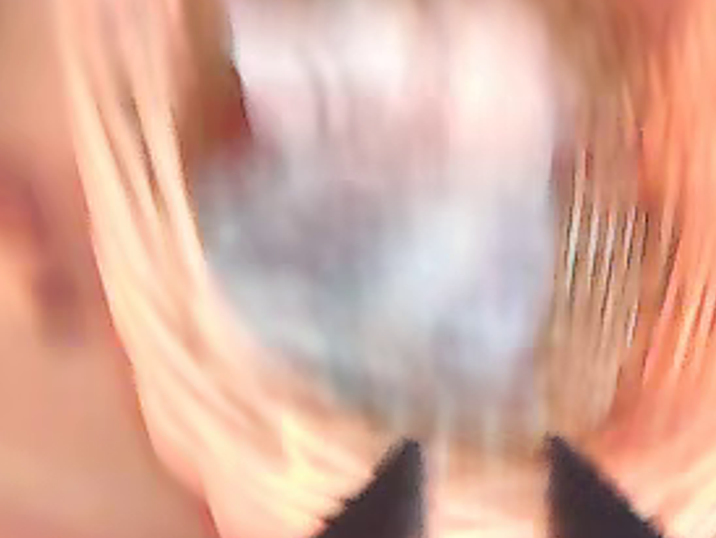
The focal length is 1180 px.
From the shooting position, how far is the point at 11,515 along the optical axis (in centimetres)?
33.7

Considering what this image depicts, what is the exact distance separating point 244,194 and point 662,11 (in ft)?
0.45

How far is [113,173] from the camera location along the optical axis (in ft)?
0.82

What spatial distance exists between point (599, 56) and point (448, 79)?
5.0 cm

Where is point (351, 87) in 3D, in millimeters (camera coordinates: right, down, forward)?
(-2, -58, 376)

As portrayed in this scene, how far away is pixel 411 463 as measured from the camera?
4.87 inches

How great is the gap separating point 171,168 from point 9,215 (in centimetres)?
13.9

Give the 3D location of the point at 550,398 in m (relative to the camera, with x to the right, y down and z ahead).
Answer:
(0.057, 0.039, 0.352)

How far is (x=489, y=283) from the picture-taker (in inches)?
14.29

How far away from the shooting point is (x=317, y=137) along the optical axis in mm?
369

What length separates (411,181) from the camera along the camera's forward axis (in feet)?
1.22

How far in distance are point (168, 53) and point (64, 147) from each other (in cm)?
13.7

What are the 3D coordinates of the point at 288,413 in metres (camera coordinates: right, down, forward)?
(-0.014, 0.029, 0.237)

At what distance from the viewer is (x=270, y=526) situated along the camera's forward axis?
244mm

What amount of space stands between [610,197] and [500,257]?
4.6cm

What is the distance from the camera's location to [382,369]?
34.8cm

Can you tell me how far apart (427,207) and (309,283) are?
4.5 centimetres

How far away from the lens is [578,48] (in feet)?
1.23
